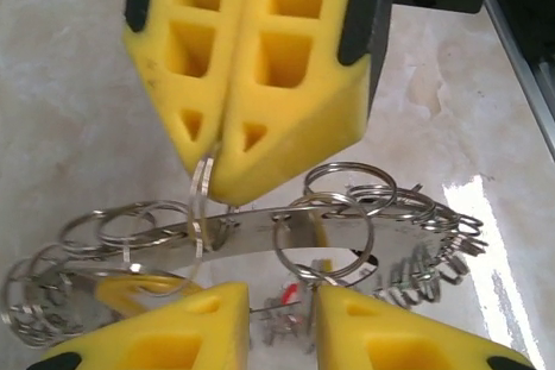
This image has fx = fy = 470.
I need to move sideways to line up with the red tag at x=291, y=294, and the move is 0.6 cm to the right.
The red tag at x=291, y=294 lies ahead of the gripper tips, along the gripper axis, by 15.1 cm.
